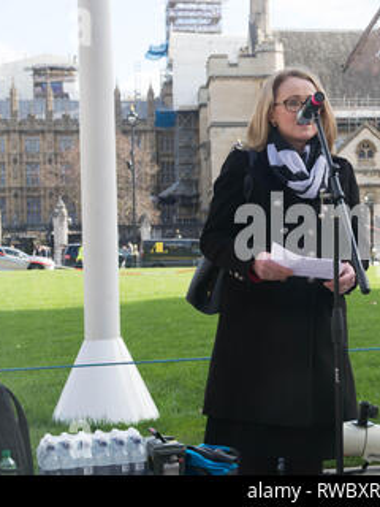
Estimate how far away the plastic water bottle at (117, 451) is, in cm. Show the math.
Opposite edges: (117, 429), (120, 474)
Actual size parallel to the image plane ≈ 12.6 cm
Size in the image = √((120 - 117)² + (474 - 429)²) = 45 px
Focal length ≈ 870 px
Distance = focal length × actual size / size in the image = 870 × 12.6 / 45 = 243.6 cm
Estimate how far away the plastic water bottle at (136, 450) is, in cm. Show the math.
Opposite edges: (134, 428), (139, 474)
Actual size parallel to the image plane ≈ 13.3 cm
Size in the image = √((139 - 134)² + (474 - 428)²) = 46 px
Distance = focal length × actual size / size in the image = 870 × 13.3 / 46 = 251.5 cm
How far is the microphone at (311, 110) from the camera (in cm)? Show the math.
Opposite edges: (322, 92), (302, 124)
Actual size parallel to the image plane ≈ 10.0 cm
Size in the image = √((322 - 302)² + (124 - 92)²) = 38 px
Distance = focal length × actual size / size in the image = 870 × 10.0 / 38 = 228.9 cm
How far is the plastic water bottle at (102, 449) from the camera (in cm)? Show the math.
Opposite edges: (101, 430), (101, 474)
Actual size parallel to the image plane ≈ 12.3 cm
Size in the image = 474 - 430 = 44 px
Distance = focal length × actual size / size in the image = 870 × 12.3 / 44 = 243.2 cm
